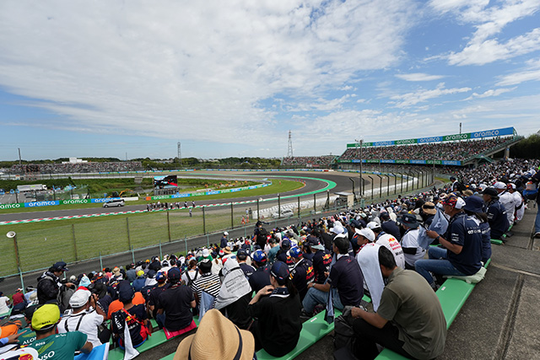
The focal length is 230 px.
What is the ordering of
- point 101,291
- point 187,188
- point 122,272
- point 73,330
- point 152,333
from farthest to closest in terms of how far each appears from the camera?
point 187,188 → point 122,272 → point 101,291 → point 152,333 → point 73,330

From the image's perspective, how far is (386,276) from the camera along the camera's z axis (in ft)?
9.11

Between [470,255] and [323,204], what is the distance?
79.1ft

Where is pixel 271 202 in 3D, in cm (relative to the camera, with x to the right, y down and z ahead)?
(16, 289, 2961)

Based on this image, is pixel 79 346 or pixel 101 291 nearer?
pixel 79 346

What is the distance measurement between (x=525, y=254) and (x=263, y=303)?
6.43 m

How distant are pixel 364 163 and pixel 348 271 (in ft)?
261

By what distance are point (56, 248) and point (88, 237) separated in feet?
5.86

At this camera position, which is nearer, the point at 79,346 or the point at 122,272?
the point at 79,346

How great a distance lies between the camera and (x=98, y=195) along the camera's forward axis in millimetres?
41188

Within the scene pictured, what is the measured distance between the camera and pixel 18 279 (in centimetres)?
1169

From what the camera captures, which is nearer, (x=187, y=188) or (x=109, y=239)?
(x=109, y=239)

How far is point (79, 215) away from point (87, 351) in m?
32.1

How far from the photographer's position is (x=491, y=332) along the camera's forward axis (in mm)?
2930

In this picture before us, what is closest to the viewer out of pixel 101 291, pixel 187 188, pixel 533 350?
pixel 533 350

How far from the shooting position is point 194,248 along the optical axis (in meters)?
14.9

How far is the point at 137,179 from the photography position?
61938mm

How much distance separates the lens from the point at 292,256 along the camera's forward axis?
4.64 m

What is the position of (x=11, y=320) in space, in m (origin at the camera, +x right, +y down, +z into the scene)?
(-6.83, 3.72, 6.16)

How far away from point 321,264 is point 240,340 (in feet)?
10.7

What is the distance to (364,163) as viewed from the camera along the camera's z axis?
252 ft

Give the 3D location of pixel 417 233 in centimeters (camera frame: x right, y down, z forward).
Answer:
(283, 104, 449)

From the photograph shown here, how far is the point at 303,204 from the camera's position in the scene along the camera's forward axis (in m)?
26.3
